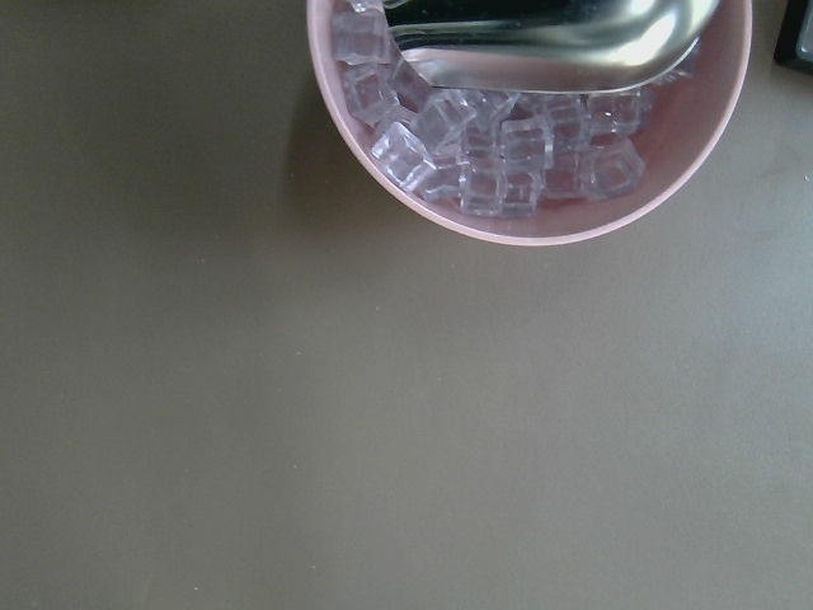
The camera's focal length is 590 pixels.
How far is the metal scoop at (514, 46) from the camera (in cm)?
28.8
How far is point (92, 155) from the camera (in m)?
0.332
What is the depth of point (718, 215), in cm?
40.2
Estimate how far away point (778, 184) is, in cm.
40.8
